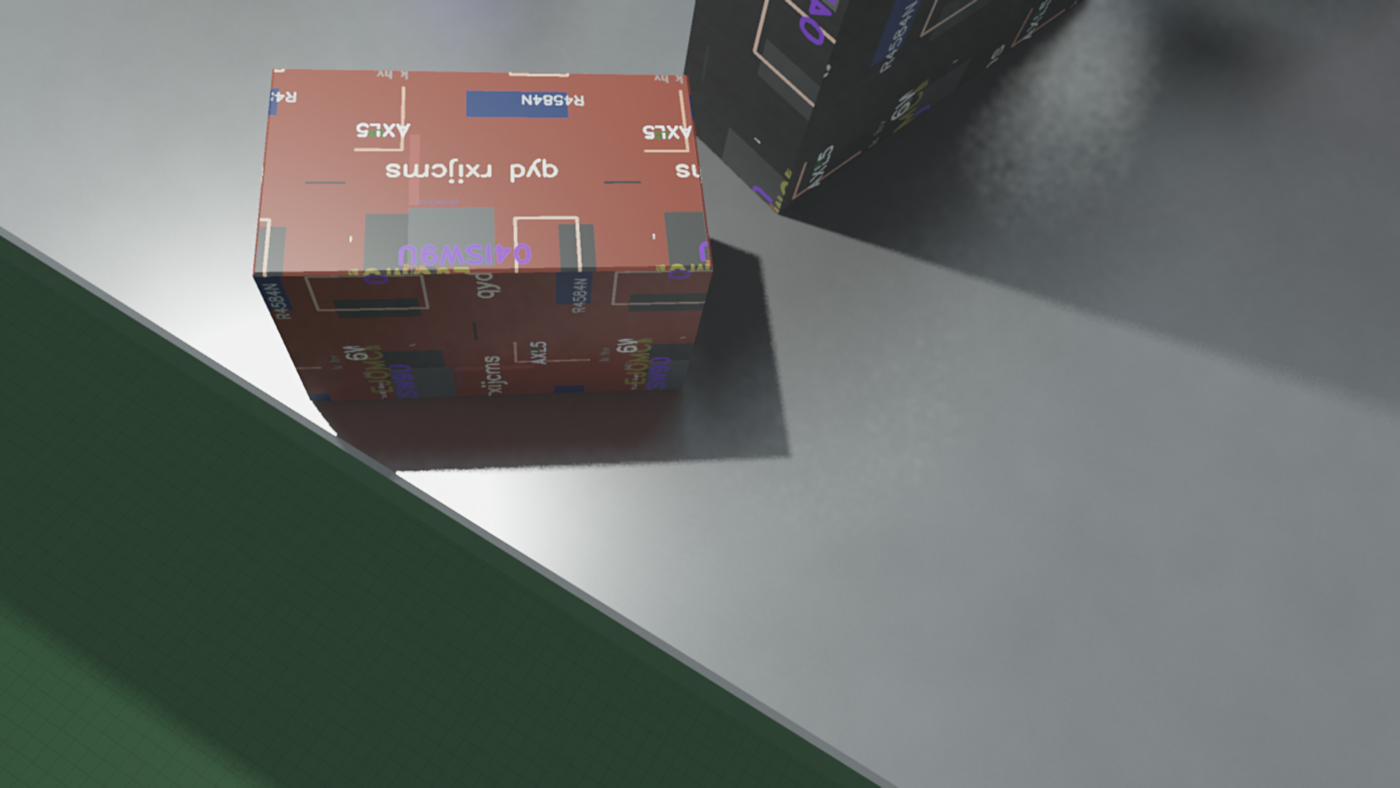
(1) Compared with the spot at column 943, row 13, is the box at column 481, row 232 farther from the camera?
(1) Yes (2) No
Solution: 2
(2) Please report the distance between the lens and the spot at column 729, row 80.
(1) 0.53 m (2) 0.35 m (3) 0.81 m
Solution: 2
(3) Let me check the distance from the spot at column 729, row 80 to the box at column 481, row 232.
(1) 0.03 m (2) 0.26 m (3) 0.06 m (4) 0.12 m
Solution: 4
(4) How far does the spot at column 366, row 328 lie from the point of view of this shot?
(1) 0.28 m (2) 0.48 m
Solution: 1
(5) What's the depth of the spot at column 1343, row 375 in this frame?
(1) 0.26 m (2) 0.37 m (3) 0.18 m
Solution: 2
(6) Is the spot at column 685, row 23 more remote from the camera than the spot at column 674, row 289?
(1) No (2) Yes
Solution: 2
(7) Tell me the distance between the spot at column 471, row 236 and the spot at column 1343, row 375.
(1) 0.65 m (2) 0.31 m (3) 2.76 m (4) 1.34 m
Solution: 2
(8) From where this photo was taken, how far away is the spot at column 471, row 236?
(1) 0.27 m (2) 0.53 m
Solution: 1
